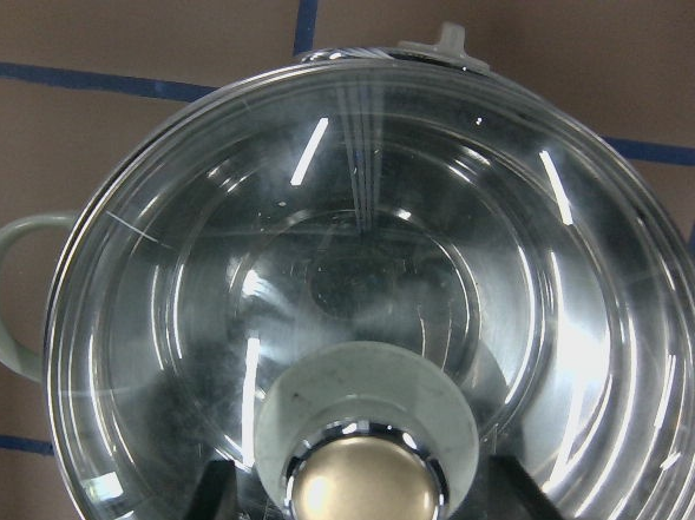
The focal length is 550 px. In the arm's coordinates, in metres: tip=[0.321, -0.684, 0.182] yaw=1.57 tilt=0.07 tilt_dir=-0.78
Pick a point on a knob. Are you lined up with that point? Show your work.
Knob: at (365, 501)
Going straight down, the gripper lands at: (360, 480)
Offset right in the image ≈ 0.001 m
Offset up in the image ≈ 0.003 m
Image right, in the arm's axes = (cos(yaw), sin(yaw)) = (cos(1.57), sin(1.57)) = (0.001, 1.000)
Image up, in the arm's axes = (-sin(yaw), cos(yaw)) = (-1.000, 0.001)
Move = offset right × image right + offset up × image up = 0.001 × (0.001, 1.000) + 0.003 × (-1.000, 0.001) = (-0.003, 0.001) m
Target = tip + move = (0.321, -0.684) + (-0.003, 0.001) = (0.318, -0.683) m
Distance to move = √((-0.003)² + 0.001²) = 0.003 m
Lined up (within 0.02 m)? 0.003 < 0.02, so yes
